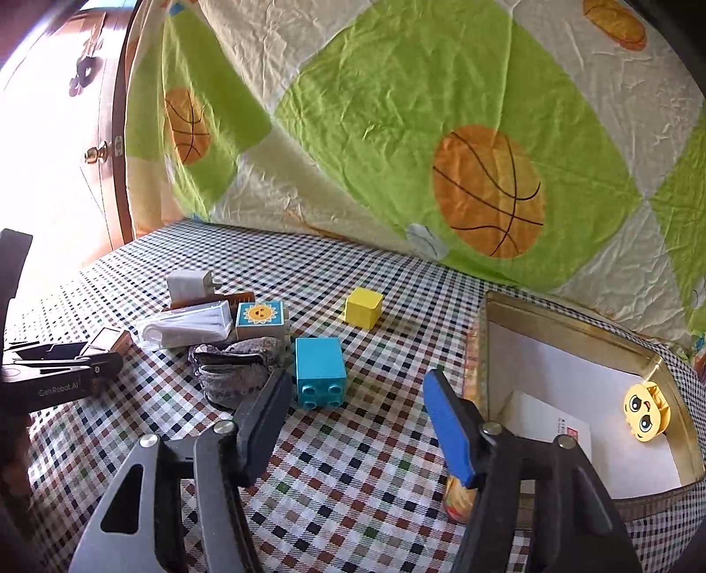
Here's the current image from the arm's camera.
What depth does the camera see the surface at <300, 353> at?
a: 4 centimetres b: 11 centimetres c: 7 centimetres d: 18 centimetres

d

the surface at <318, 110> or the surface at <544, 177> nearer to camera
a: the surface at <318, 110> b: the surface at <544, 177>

b

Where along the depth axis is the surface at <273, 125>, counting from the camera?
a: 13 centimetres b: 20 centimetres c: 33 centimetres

c

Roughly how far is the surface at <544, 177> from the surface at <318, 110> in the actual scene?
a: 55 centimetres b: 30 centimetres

b

